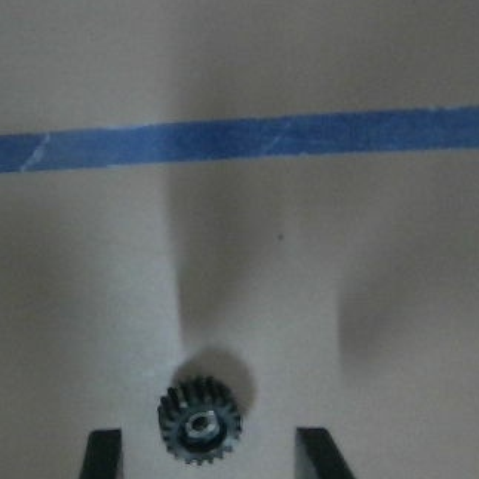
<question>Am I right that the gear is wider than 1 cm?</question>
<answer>Yes.</answer>
